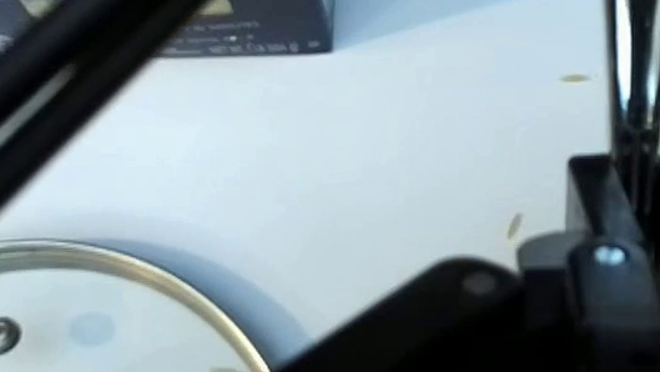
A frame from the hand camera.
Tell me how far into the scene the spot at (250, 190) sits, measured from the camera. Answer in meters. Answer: 0.284 meters
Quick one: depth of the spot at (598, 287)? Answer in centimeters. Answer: 11.7 centimeters
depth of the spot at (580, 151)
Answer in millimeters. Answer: 275 millimeters
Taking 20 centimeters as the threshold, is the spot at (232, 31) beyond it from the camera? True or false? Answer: True
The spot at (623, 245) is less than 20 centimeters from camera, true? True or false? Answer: True
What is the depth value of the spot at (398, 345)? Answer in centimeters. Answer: 10.9 centimeters
